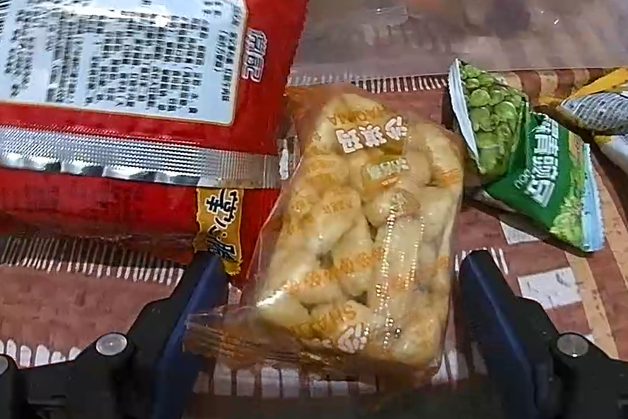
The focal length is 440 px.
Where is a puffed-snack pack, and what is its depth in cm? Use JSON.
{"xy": [346, 291], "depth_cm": 9.1}
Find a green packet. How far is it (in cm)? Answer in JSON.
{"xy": [531, 163], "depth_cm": 13.1}
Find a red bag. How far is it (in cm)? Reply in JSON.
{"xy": [107, 109], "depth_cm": 9.3}
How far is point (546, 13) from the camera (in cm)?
16.0
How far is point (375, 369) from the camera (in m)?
0.094
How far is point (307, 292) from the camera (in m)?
0.089
